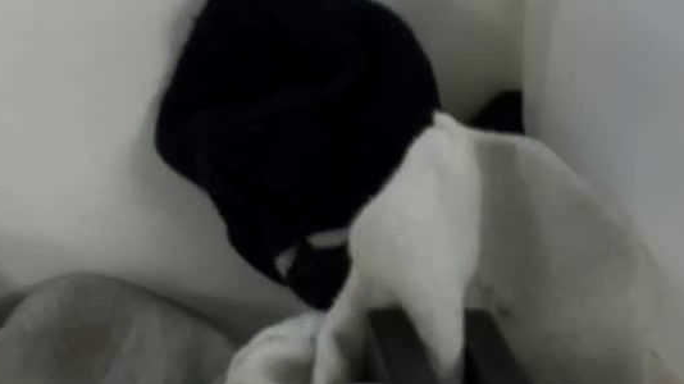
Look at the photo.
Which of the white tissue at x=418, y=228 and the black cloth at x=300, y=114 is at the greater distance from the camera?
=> black cloth
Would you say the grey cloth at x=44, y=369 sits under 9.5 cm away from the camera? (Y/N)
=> N
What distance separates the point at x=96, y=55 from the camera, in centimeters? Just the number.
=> 23.4
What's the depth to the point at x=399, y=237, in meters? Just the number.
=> 0.161
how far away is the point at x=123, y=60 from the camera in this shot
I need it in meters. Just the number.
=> 0.237
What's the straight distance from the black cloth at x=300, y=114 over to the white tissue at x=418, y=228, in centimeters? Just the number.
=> 6.8
